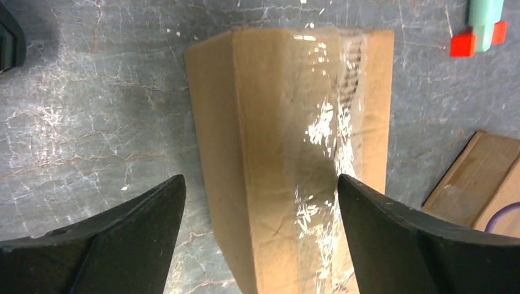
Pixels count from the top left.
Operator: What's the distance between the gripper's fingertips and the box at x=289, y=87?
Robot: 5.6 cm.
